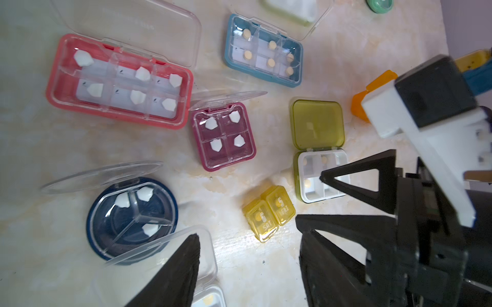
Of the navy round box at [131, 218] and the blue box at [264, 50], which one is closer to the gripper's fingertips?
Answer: navy round box
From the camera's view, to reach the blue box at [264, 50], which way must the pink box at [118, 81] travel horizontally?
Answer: right
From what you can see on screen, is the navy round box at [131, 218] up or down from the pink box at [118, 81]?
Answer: down
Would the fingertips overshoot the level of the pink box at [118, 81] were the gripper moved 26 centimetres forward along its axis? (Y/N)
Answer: Y
